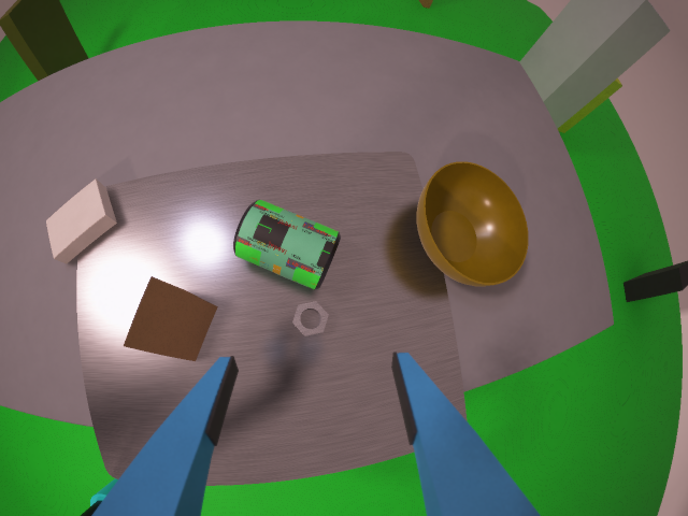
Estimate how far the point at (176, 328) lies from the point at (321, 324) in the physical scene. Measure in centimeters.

roughly 17 centimetres

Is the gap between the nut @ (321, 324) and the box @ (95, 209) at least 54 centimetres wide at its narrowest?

no

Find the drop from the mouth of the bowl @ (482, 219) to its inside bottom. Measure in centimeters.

roughly 7 centimetres

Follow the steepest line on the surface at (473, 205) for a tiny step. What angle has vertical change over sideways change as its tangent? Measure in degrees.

roughly 41 deg

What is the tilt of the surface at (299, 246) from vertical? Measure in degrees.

roughly 79 deg

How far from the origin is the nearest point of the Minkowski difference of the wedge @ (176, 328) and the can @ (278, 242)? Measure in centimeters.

roughly 7 centimetres

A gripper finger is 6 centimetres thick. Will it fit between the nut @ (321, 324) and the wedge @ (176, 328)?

yes

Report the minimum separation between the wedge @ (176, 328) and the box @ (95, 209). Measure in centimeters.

roughly 16 centimetres

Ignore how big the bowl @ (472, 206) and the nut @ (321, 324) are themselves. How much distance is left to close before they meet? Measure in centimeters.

roughly 14 centimetres

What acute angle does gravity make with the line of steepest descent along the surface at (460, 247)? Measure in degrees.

roughly 90 deg

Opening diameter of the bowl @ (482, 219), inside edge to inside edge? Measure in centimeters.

roughly 17 centimetres

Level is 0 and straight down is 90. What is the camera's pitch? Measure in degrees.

roughly 73 deg

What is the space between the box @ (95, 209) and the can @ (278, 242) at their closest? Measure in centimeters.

roughly 21 centimetres

